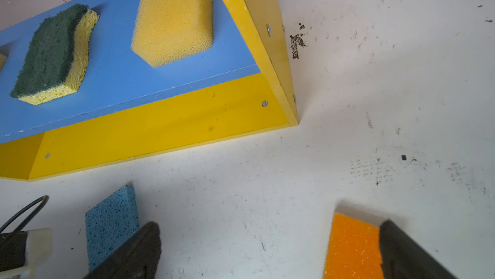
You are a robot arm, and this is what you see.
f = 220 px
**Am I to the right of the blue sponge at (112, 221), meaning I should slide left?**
Yep

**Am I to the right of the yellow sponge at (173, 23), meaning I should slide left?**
Yep

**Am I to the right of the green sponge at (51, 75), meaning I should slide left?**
Yep

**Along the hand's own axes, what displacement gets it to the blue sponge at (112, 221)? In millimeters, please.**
226 mm to the left / 189 mm down / 149 mm forward

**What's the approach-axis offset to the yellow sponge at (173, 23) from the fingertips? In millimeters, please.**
141 mm

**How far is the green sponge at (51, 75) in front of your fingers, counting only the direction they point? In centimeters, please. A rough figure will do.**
15 cm

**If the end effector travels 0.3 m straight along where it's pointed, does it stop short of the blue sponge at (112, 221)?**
Nope

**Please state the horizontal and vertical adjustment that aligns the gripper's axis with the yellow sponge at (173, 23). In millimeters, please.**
86 mm to the left / 62 mm up

